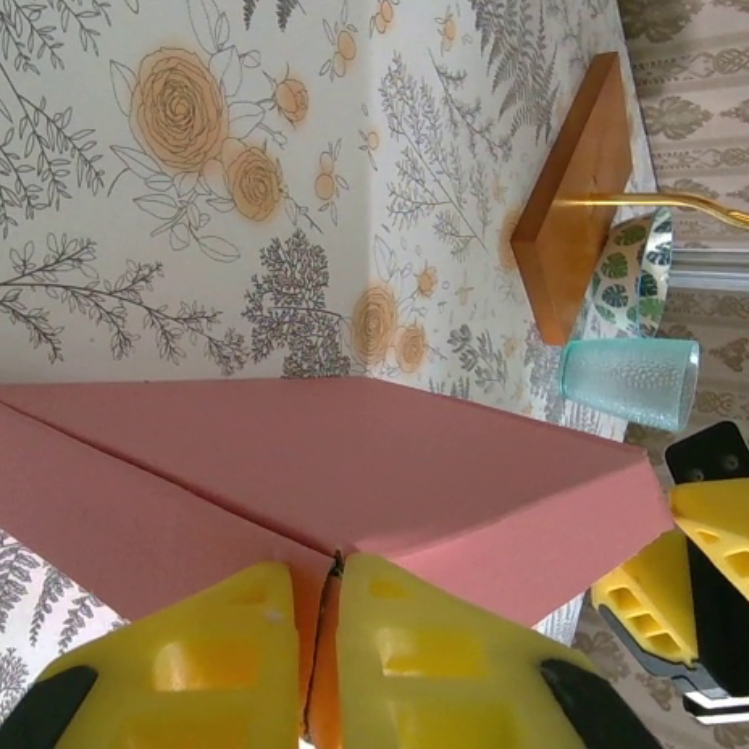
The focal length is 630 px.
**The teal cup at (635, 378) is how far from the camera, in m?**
Roughly 0.512 m.

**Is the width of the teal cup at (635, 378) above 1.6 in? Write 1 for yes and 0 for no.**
1

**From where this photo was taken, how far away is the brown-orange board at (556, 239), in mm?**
It's about 455 mm away.

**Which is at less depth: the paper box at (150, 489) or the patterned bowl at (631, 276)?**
The paper box is in front.

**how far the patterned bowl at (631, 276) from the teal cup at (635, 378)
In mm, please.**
Somewhere around 84 mm.

